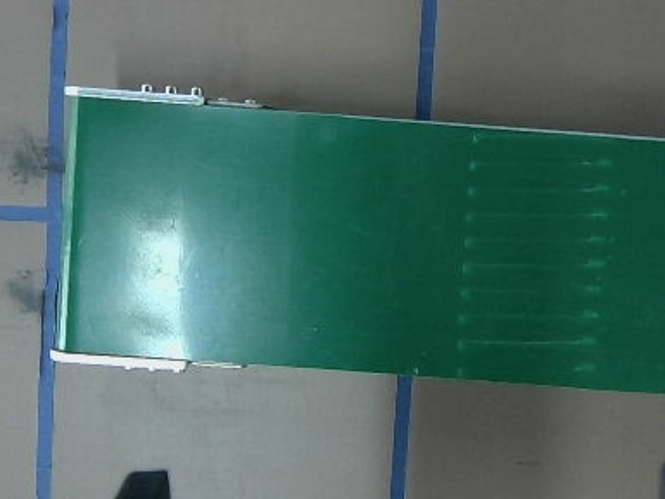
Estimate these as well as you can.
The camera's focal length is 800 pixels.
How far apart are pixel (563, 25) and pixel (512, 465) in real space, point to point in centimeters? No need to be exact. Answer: about 30 cm
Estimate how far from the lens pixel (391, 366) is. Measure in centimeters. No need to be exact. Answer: about 47 cm
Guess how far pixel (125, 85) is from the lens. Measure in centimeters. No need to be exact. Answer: about 53 cm
